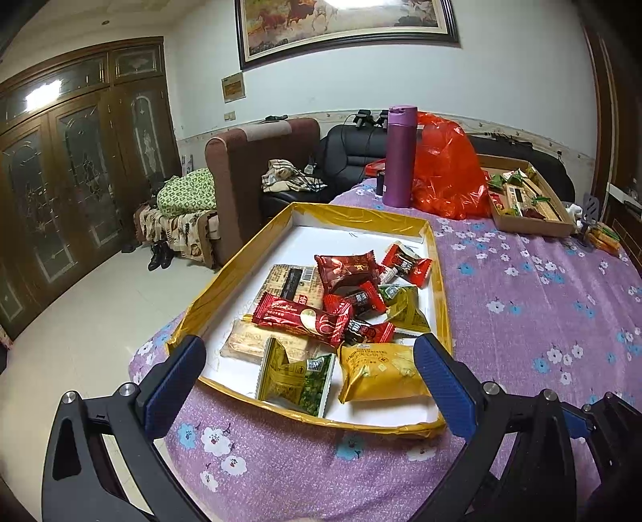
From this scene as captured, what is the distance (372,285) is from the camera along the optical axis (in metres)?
0.259

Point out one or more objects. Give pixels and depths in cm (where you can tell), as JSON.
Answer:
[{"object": "shallow gold-taped cardboard tray", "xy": [236, 261], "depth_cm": 27.8}, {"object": "yellow cracker pack", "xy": [381, 371], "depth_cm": 15.5}, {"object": "long red wafer packet", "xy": [303, 319], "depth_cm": 22.0}, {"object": "purple flowered tablecloth", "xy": [522, 305]}, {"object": "green-and-gold triangular pouch", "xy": [295, 376], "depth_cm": 16.2}]

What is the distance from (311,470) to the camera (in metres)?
0.126

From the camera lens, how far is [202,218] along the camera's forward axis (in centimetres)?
152.4

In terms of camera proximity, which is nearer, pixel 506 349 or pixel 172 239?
pixel 506 349

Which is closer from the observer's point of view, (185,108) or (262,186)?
(262,186)

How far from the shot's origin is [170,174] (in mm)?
2701

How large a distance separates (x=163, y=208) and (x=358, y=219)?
70.83 inches

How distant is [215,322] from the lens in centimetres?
24.3

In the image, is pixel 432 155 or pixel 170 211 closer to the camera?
pixel 432 155

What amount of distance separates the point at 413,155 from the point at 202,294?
45.3cm

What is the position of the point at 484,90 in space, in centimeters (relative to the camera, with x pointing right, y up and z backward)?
(117.8, 116.6, -102.9)

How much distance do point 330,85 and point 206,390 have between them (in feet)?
6.751

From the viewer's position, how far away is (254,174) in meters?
1.352

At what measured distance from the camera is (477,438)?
0.139ft

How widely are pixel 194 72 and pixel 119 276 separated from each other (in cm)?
237.5

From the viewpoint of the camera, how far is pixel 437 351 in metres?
0.089

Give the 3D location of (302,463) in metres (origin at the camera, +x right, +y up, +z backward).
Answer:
(-0.004, -0.139, -0.132)
